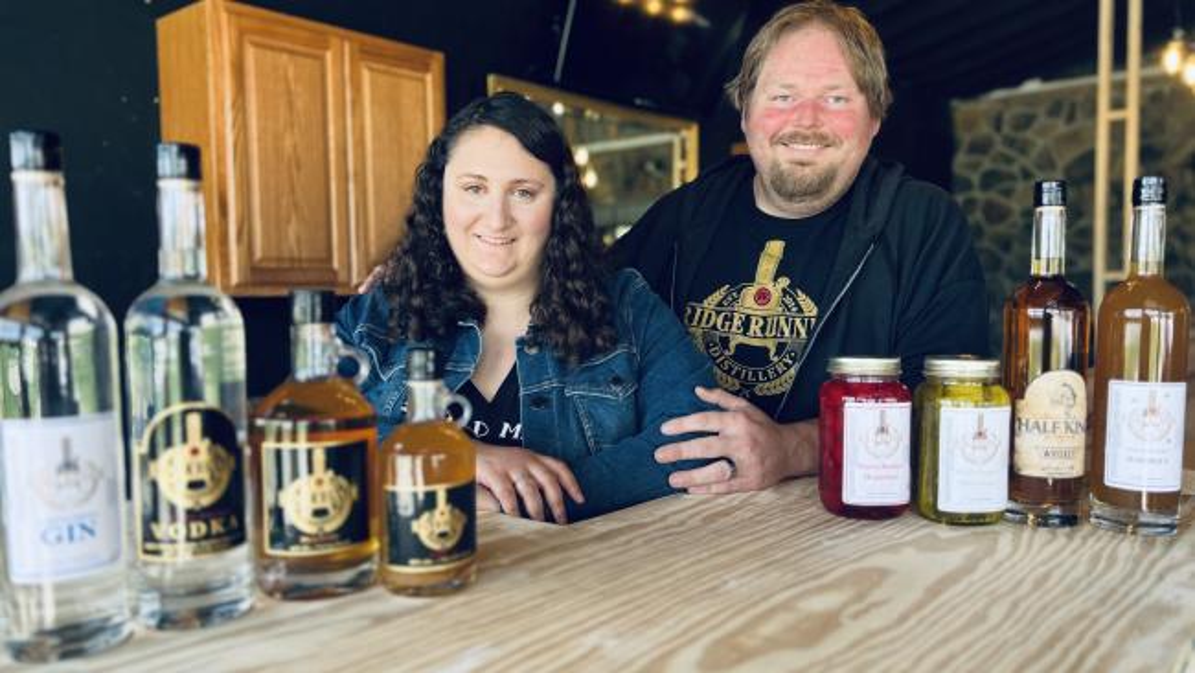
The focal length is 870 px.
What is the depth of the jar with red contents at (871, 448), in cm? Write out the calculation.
Opposite edges: (867, 356), (867, 519)
True size ≈ 17.0 cm
Size in pixels = 519 − 356 = 163 px
Distance from the camera = focal length × true size ÷ size in pixels = 870 × 17.0 ÷ 163 = 90.7 cm
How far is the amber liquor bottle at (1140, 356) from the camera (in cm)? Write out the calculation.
Opposite edges: (1151, 176), (1133, 532)
True size ≈ 35.2 cm
Size in pixels = √((1151 − 1133)² + (532 − 176)²) = 356 px
Distance from the camera = focal length × true size ÷ size in pixels = 870 × 35.2 ÷ 356 = 86.0 cm
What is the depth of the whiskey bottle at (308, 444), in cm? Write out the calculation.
Opposite edges: (310, 290), (315, 599)
True size ≈ 23.3 cm
Size in pixels = √((315 − 310)² + (599 − 290)²) = 309 px
Distance from the camera = focal length × true size ÷ size in pixels = 870 × 23.3 ÷ 309 = 65.6 cm
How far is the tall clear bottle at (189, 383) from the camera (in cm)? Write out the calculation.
Opposite edges: (177, 142), (195, 628)
True size ≈ 34.4 cm
Size in pixels = √((195 − 177)² + (628 − 142)²) = 486 px
Distance from the camera = focal length × true size ÷ size in pixels = 870 × 34.4 ÷ 486 = 61.6 cm
